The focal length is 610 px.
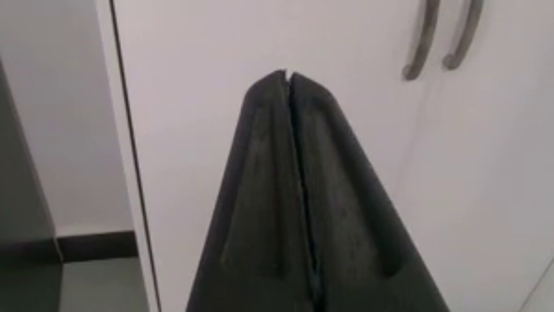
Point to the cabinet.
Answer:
[391,19]

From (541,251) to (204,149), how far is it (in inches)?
18.60

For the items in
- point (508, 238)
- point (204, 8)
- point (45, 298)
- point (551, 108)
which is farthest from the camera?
point (45, 298)

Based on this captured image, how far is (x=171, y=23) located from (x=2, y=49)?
0.43m

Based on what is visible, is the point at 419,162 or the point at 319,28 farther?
the point at 419,162

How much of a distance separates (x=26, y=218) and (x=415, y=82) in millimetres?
603

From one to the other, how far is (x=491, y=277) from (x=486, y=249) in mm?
75

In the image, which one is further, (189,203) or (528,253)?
(528,253)

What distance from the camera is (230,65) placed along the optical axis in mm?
470

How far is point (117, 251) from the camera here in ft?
3.61

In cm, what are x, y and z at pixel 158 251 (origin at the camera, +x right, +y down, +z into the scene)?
(-12.5, 9.9, 63.4)

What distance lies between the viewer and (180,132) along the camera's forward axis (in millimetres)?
513

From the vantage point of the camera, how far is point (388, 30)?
1.549 feet

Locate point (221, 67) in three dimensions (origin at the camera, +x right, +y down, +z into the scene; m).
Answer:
(-0.044, -0.069, 0.469)

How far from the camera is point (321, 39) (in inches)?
18.42

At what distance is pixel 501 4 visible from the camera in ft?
1.56

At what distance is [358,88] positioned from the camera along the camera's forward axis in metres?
0.51

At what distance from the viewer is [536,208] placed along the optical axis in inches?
27.56
